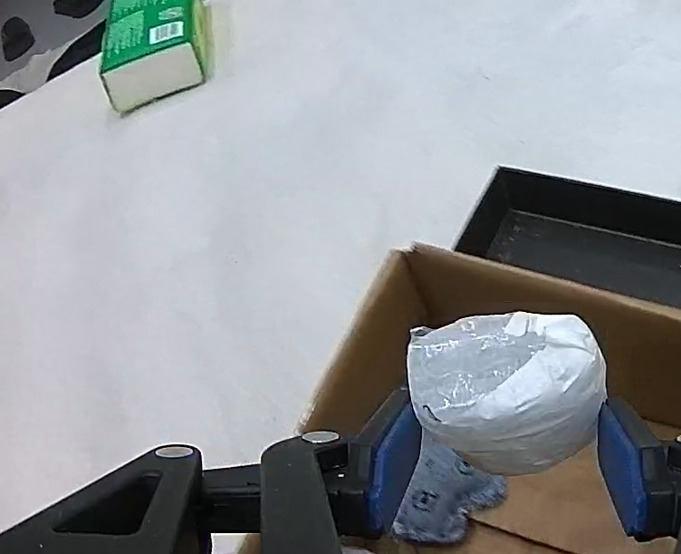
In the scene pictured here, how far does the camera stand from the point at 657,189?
1.170 feet

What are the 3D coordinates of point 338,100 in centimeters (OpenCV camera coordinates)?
(-0.5, -13.4, 50.5)

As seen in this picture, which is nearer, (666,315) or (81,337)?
(666,315)

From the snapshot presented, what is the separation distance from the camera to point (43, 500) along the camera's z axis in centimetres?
38.3

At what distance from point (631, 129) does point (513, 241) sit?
116 mm

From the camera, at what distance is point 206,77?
59.8 centimetres

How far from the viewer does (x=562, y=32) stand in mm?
466

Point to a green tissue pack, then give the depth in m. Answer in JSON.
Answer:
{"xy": [157, 38], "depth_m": 0.570}

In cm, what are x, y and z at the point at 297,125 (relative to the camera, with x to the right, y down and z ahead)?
(-3.5, -11.3, 50.4)

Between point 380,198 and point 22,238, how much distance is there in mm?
340

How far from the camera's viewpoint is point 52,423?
417 millimetres

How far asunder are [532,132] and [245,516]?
0.372 m

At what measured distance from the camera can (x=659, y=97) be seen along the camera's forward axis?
39.7cm

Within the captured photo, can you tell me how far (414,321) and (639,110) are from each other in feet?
0.781

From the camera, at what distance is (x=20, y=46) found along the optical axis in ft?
6.302

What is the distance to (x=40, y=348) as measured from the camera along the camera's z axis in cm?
46.4

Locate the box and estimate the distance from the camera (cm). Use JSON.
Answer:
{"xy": [673, 354], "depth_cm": 22.4}

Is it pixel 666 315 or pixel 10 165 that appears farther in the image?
pixel 10 165

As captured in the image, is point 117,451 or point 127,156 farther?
point 127,156
